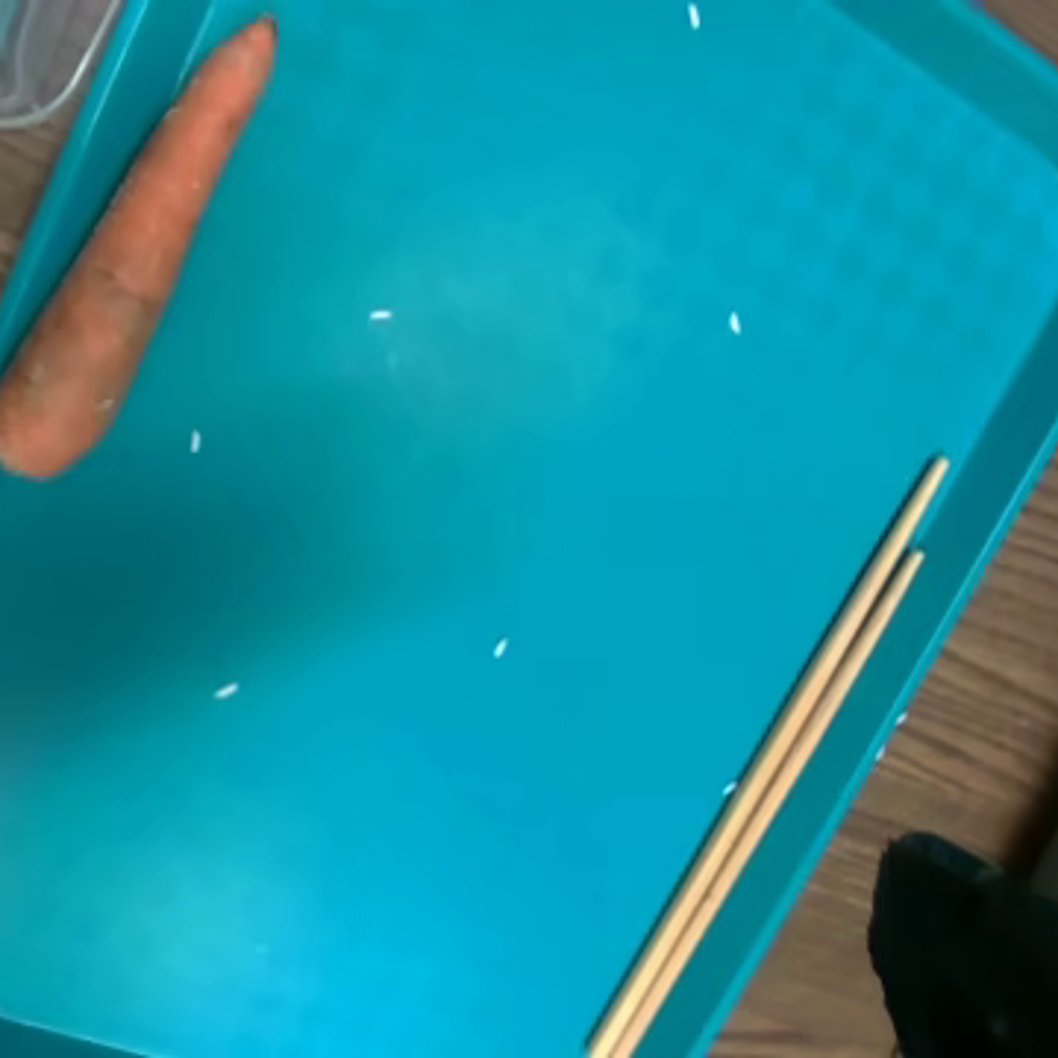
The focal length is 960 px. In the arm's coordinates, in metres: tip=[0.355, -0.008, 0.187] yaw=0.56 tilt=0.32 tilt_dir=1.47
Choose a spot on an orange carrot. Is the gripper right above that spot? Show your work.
Orange carrot: pixel (77, 362)
Spot straight below the gripper: (287, 515)
Gap right in the image: about -0.052 m
Gap up in the image: about 0.043 m
Image right, in the arm's axes = (cos(yaw), sin(yaw)) = (cos(0.56), sin(0.56)) = (0.847, 0.531)
Image up, in the arm's axes = (-sin(yaw), cos(yaw)) = (-0.531, 0.847)
Move = gap right * image right + gap up * image up = -0.052 * (0.847, 0.531) + 0.043 * (-0.531, 0.847) = (-0.067, 0.009) m
Goal = tip + move = (0.355, -0.008) + (-0.067, 0.009) = (0.288, 0.001) m
Distance to move = sqrt((-0.067)^2 + 0.009^2) = 0.068 m
Lined up (within 0.02 m)? 0.068 >= 0.02, so no
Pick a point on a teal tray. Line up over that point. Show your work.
Teal tray: pixel (345, 862)
Spot straight below the gripper: (287, 515)
Gap right in the image: about 0.017 m
Gap up in the image: about -0.114 m
Image right, in the arm's axes = (cos(yaw), sin(yaw)) = (cos(0.56), sin(0.56)) = (0.847, 0.531)
Image up, in the arm's axes = (-sin(yaw), cos(yaw)) = (-0.531, 0.847)
Move = gap right * image right + gap up * image up = 0.017 * (0.847, 0.531) + (-0.114) * (-0.531, 0.847) = (0.075, -0.088) m
Goal = tip + move = (0.355, -0.008) + (0.075, -0.088) = (0.430, -0.096) m
Distance to move = sqrt(0.075^2 + (-0.088)^2) = 0.116 m
Already lined up (within 0.02 m)? 0.116 >= 0.02, so no
